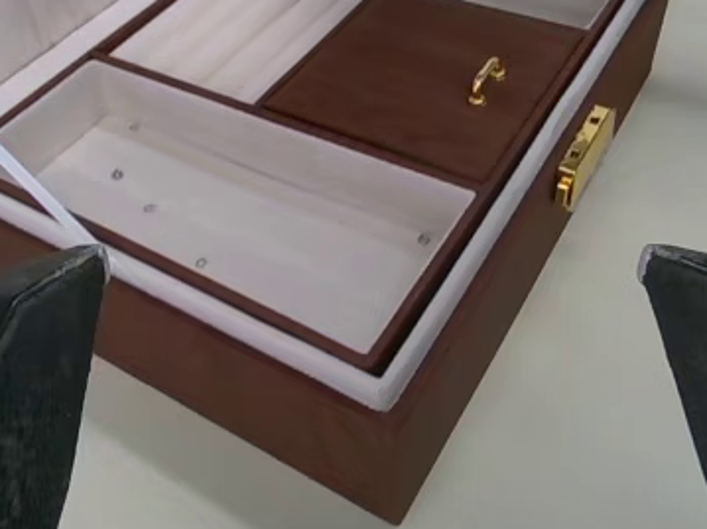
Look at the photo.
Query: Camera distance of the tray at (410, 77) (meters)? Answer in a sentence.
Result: The depth of the tray at (410, 77) is 0.249 m.
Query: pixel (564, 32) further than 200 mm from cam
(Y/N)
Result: Y
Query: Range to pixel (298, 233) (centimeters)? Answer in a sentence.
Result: The estimated depth of pixel (298, 233) from the camera is 22.9 cm.
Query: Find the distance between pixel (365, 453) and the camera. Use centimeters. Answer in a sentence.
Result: Along the camera's viewing axis, pixel (365, 453) is 19.0 cm out.
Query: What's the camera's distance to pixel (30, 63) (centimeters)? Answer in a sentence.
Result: The camera is separated from pixel (30, 63) by 28.5 cm.
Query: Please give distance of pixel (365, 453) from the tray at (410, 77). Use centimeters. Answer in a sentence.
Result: Taking depth into account, pixel (365, 453) and the tray at (410, 77) are 12.1 cm apart.
